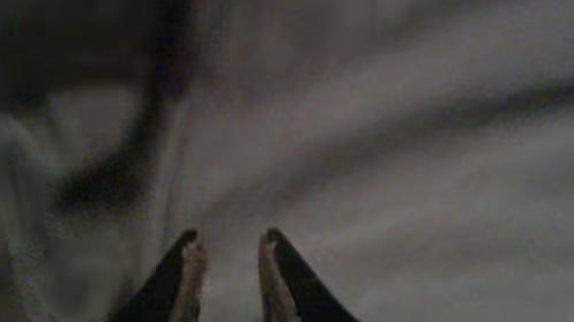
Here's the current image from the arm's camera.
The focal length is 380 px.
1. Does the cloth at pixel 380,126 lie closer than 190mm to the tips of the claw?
yep
